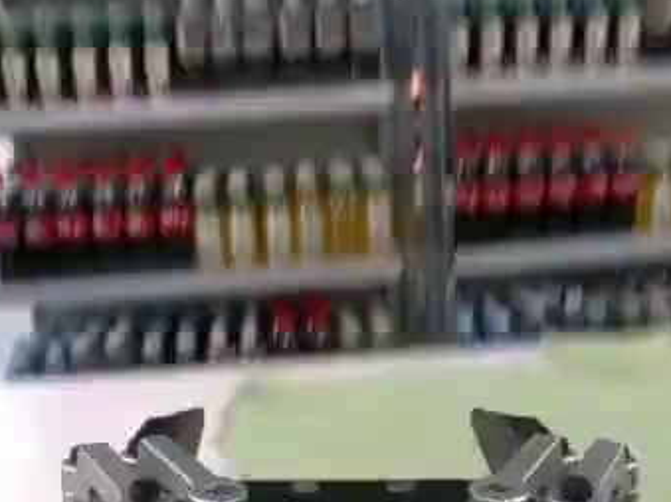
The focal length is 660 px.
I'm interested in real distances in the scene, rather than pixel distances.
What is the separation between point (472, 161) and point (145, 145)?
647 millimetres

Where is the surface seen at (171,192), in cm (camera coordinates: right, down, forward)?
(-30.3, -10.7, 118.8)

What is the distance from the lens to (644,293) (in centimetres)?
138.2

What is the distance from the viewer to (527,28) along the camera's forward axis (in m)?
1.22

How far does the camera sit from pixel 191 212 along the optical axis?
1.21m

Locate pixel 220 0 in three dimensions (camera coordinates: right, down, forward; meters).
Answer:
(-0.222, -0.482, 1.253)

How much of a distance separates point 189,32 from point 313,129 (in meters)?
0.33

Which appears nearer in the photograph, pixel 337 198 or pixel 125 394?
pixel 125 394

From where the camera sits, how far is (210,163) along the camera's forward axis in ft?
4.24

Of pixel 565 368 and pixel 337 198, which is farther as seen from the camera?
pixel 337 198

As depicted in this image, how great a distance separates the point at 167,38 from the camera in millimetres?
1181

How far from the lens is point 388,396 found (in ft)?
1.71

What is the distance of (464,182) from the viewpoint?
1.28 m

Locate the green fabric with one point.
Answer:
[594,425]

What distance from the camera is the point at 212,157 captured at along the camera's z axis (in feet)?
4.25

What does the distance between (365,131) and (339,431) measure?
1.00 m

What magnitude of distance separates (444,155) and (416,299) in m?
0.29

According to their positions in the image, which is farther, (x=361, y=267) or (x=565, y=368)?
(x=361, y=267)
